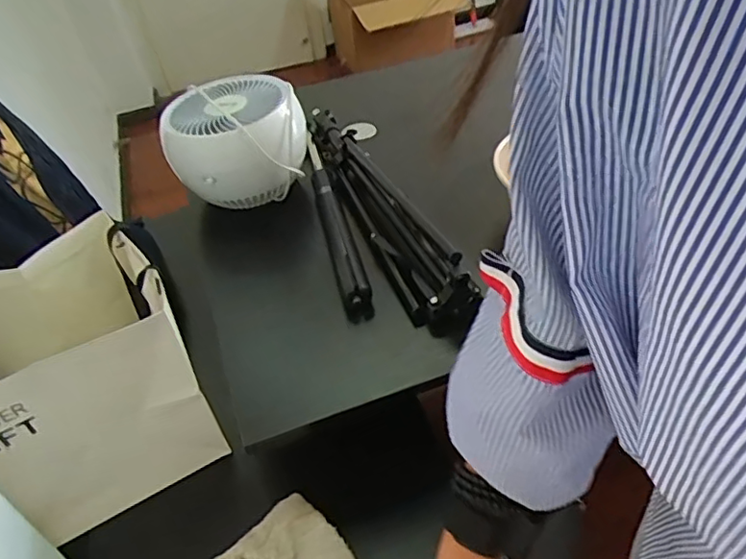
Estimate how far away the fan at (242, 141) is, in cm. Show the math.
Edge pixels: (159, 141), (307, 141)
Actual size ≈ 20.7 cm
Size in pixels = 307 − 159 = 148 px
Focal length ≈ 600 px
Depth = focal length × actual size ÷ size in pixels = 600 × 20.7 ÷ 148 = 83.9 cm
